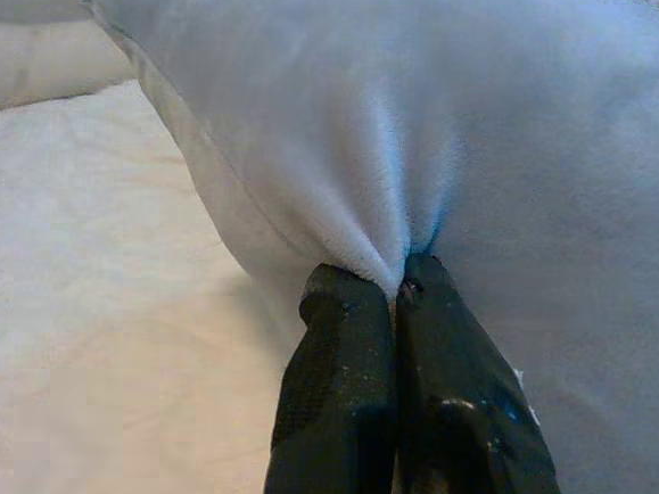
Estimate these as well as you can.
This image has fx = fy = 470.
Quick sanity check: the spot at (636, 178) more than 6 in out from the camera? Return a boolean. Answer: false
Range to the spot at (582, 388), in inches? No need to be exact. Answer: ~3 in
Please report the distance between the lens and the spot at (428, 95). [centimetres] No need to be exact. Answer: ~10 cm
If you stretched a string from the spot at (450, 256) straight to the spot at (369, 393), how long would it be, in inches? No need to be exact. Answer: ~2 in
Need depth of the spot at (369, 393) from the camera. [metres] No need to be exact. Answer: ~0.06 m
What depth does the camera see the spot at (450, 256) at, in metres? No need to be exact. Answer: ~0.10 m
